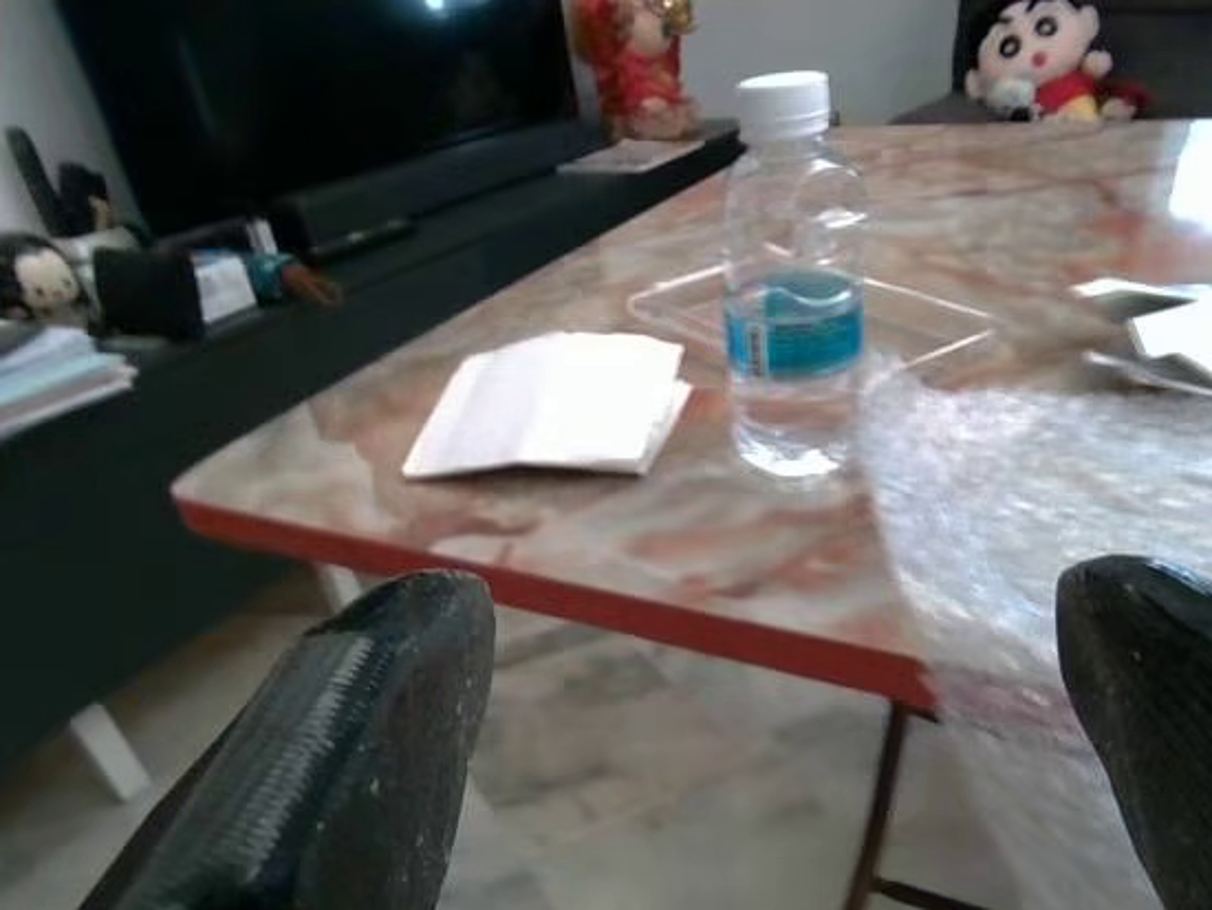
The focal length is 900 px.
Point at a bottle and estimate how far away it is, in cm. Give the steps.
Location: (796, 199)
Edges: (795, 73), (795, 477)
Size in pixels = 477 - 73 = 404 px
True size: about 13.7 cm
Depth = focal length * true size / size in pixels = 900 * 13.7 / 404 = 30.5 cm
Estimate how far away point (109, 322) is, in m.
1.049
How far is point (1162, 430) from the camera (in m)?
0.315
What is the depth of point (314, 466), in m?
0.393
